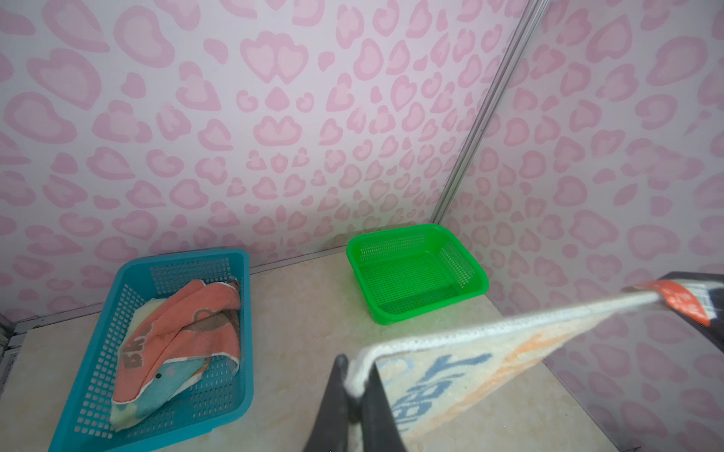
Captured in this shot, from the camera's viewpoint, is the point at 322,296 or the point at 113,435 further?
the point at 322,296

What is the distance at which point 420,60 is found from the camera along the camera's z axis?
58.7 centimetres

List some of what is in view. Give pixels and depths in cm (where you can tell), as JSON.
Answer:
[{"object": "coral towel", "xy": [188, 313], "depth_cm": 52.0}, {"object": "green mesh basket", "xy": [414, 230]}, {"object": "blue basket", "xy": [232, 258], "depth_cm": 63.5}, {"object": "light blue whale towel", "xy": [168, 384], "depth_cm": 47.9}]

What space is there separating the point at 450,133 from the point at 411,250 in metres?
0.366

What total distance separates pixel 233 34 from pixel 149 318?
20.43 inches

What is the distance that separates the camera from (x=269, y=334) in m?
0.608

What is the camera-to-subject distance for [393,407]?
13.4 centimetres

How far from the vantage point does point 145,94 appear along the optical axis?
417 mm

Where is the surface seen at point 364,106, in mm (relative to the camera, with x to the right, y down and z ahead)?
(25, -263, 598)

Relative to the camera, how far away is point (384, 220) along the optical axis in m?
0.893

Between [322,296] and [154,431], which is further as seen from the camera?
[322,296]

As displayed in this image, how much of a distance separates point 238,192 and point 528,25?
0.791 metres

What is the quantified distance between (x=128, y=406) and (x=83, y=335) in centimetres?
21.2

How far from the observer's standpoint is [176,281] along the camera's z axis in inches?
24.21

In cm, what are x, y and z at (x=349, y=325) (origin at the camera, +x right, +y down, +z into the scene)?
(-1.1, 24.3, 65.8)

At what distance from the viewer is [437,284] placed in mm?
794

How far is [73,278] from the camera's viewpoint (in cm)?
54.7

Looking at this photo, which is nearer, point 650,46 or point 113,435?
point 113,435
